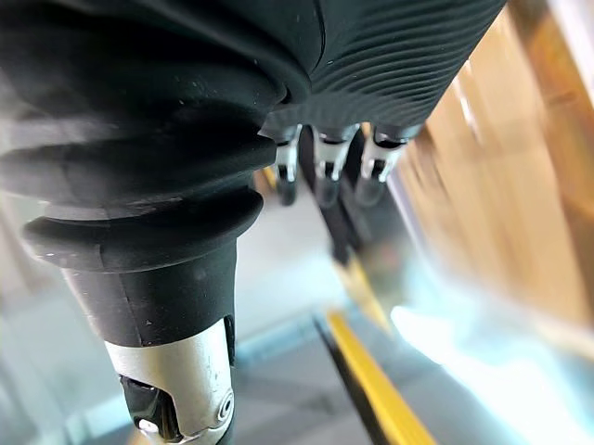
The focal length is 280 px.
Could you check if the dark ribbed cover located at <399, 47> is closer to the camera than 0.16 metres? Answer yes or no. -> yes
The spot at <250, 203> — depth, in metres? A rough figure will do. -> Approximately 0.07 metres.
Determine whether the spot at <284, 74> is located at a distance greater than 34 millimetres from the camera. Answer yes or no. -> yes
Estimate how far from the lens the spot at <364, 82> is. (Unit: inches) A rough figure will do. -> Estimated at 3 inches.
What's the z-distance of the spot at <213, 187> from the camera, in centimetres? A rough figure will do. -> 6 centimetres.
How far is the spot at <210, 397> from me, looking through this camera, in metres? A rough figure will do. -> Around 0.08 metres.
